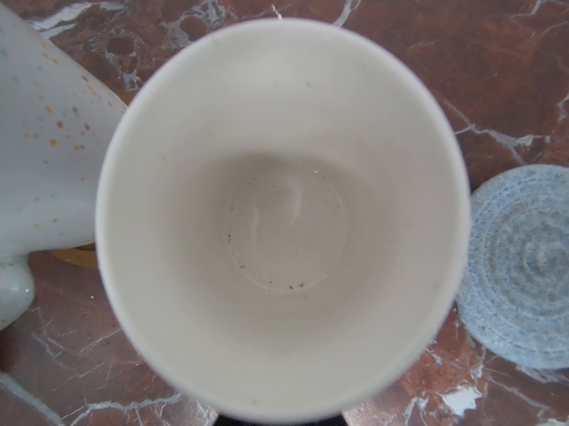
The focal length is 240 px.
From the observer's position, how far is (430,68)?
160mm

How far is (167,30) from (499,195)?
9.42 inches

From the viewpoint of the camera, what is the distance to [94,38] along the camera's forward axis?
0.172 meters

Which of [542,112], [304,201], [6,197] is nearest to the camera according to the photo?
[6,197]

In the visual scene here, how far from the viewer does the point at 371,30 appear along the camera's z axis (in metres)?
0.164

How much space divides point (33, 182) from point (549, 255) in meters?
0.247

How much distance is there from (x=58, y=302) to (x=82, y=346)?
3.3cm

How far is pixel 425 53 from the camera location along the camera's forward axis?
161mm

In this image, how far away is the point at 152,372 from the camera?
0.153m

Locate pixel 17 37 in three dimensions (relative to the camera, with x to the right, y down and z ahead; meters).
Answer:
(-0.084, -0.052, 0.073)

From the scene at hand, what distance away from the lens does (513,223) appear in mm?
146

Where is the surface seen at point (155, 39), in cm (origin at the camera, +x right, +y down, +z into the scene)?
(-9.2, -11.6, 16.9)

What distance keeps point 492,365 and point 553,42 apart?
19.1 cm

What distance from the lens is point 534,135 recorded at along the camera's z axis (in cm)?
15.5

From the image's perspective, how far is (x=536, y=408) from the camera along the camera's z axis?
0.473 feet

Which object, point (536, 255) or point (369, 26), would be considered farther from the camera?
point (369, 26)

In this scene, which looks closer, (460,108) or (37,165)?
(37,165)
